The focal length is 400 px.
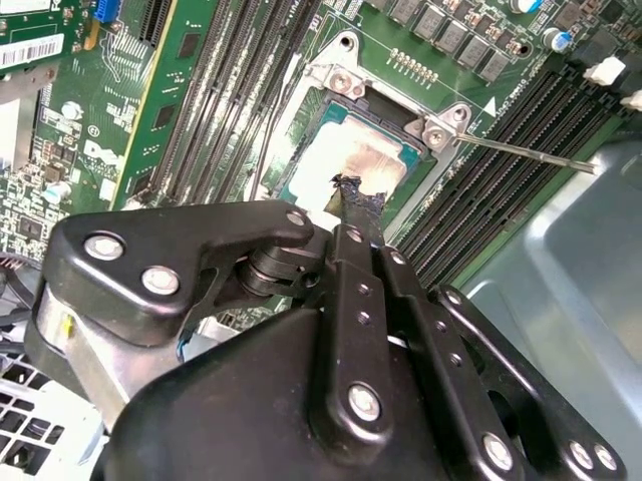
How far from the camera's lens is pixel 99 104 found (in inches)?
6.83

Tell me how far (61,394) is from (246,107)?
0.21 metres

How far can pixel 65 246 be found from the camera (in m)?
0.07

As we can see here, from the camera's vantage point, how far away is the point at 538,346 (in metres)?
0.16

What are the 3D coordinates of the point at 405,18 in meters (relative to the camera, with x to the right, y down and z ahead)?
(0.032, -0.081, 0.145)

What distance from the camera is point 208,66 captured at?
159 mm

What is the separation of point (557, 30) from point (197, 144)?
15.1 cm

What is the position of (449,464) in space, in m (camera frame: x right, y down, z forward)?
(0.022, 0.038, 0.065)

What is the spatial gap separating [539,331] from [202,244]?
0.475 ft

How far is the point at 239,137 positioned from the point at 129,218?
0.10 metres

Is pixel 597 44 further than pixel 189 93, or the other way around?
pixel 189 93

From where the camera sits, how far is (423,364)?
84 mm

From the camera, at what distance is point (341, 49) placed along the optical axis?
15.6cm

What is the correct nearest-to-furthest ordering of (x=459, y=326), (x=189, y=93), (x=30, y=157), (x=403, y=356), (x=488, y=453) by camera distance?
(x=488, y=453), (x=403, y=356), (x=459, y=326), (x=189, y=93), (x=30, y=157)

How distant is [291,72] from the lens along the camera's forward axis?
0.16m

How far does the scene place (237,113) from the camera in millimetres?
170

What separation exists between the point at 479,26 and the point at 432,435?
14.5 centimetres

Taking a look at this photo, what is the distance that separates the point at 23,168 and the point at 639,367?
0.27 meters

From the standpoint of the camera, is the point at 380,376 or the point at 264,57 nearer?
the point at 380,376

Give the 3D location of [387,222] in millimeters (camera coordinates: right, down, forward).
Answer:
(34, -8, 198)

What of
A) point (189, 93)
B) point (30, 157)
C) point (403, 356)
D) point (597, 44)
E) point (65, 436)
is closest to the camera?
point (403, 356)

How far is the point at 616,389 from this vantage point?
127 millimetres

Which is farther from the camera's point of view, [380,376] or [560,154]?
[560,154]
